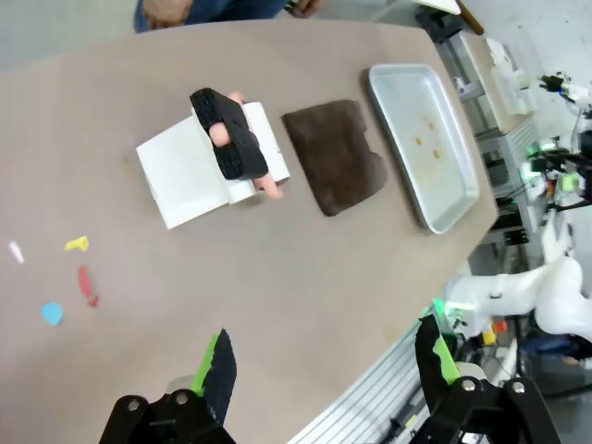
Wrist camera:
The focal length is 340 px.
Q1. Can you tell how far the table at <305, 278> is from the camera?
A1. The camera is 466 millimeters from the table at <305, 278>.

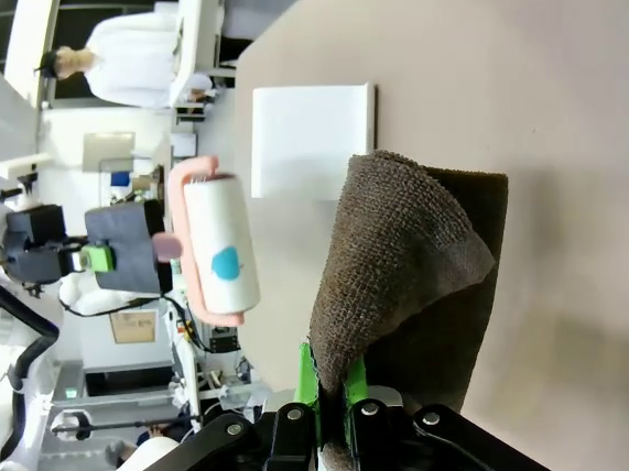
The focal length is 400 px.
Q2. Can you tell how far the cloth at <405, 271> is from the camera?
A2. The camera is 121 millimeters from the cloth at <405, 271>.

